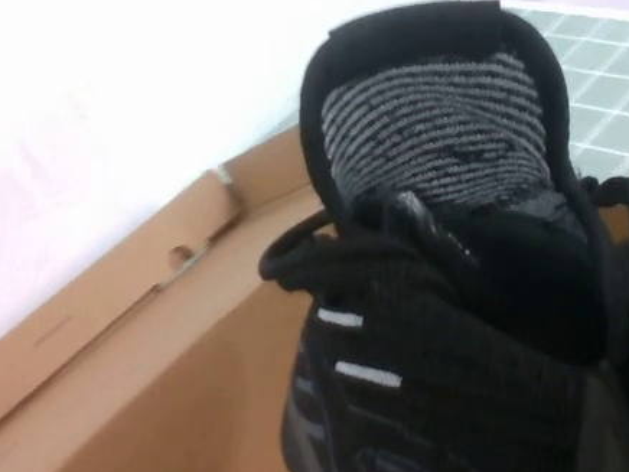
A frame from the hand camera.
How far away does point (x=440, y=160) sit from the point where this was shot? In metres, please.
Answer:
0.17 meters
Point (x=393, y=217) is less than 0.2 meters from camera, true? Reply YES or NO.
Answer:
YES
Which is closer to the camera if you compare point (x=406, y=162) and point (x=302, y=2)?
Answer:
Point (x=406, y=162)
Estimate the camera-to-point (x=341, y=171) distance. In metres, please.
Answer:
0.16 meters
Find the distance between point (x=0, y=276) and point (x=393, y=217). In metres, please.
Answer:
0.52 meters
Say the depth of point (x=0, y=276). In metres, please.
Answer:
0.62 meters
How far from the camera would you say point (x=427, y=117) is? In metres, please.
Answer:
0.16 meters
